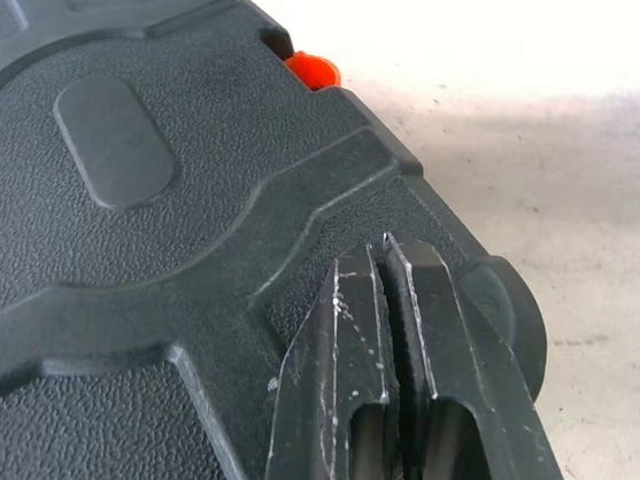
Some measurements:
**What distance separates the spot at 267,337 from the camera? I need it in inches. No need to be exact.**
4

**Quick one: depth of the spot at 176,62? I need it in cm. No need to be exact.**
15

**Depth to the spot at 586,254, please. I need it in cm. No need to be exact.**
15

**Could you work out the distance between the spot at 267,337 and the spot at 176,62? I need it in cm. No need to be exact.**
10

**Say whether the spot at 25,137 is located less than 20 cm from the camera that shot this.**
yes

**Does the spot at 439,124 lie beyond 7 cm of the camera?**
yes

